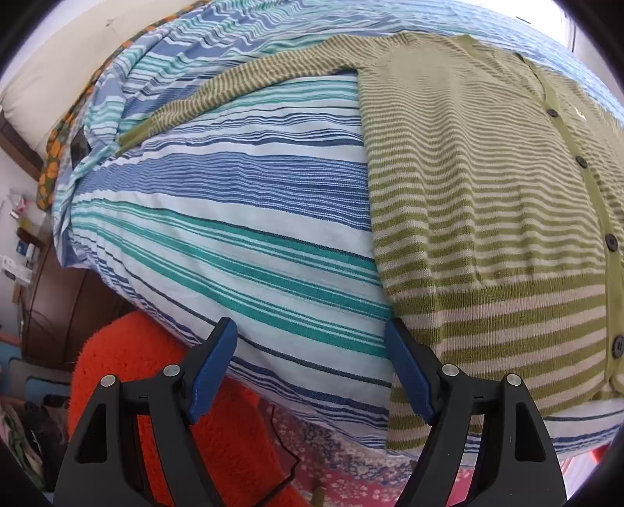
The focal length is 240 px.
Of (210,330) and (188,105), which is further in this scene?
(188,105)

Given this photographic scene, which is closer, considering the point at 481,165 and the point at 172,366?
the point at 172,366

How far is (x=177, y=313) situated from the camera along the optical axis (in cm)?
13.8

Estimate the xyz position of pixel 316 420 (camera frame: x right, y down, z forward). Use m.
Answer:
(0.004, 0.097, 0.121)

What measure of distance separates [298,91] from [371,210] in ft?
0.601

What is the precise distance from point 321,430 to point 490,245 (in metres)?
0.564

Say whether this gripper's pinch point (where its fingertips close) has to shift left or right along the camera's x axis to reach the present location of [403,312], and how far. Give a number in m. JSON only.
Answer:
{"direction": "right", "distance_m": 0.044}

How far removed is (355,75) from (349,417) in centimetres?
30.9

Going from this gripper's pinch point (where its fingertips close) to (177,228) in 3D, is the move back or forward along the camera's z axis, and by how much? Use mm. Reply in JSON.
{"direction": "forward", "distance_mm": 28}

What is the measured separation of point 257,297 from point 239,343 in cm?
2.8

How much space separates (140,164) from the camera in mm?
237

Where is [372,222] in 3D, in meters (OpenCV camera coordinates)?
(0.033, -0.019, 0.122)

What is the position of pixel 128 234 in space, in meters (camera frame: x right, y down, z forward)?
(-0.170, -0.022, 0.180)

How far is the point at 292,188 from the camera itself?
0.147 meters

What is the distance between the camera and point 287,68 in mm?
245

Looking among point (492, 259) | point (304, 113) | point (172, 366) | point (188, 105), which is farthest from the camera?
point (188, 105)

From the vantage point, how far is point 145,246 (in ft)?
0.537

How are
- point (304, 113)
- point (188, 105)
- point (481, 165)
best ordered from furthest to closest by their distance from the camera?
point (188, 105), point (304, 113), point (481, 165)

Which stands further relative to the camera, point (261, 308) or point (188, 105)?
point (188, 105)

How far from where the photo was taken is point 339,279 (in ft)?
0.390

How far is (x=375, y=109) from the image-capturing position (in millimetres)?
158

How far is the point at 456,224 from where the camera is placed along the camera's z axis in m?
0.104

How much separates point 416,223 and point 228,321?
103 millimetres

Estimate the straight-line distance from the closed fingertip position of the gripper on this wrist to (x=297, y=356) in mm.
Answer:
23

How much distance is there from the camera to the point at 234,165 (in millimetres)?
172

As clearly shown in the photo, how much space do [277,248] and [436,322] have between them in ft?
0.299

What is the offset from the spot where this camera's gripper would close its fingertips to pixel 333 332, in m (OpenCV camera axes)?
(0.012, 0.002, -0.018)
